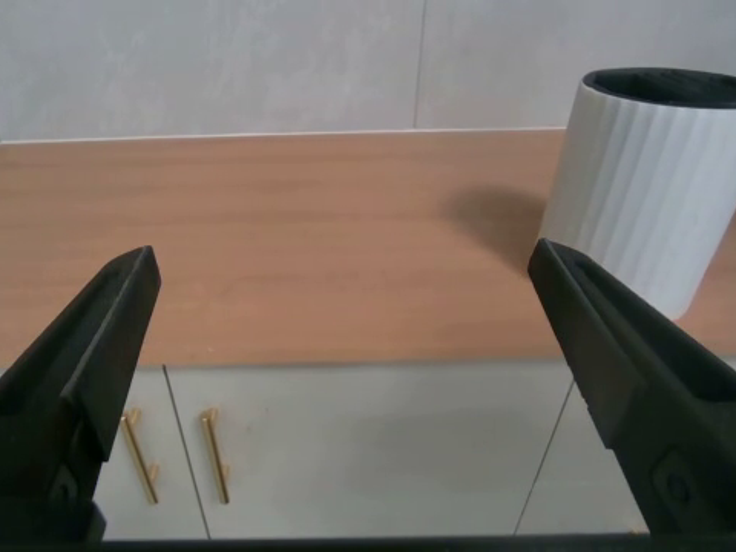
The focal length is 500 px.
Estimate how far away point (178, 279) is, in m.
0.533
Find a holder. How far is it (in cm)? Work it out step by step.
Location: (658, 175)
Opposite edges: (568, 126), (734, 208)
Size in pixels = √((734 - 568)² + (208 - 126)²) = 185 px
Actual size ≈ 14.9 cm
Distance from the camera = focal length × actual size / size in pixels = 500 × 14.9 / 185 = 40.3 cm
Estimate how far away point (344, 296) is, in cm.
50.2
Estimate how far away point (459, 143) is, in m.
0.897
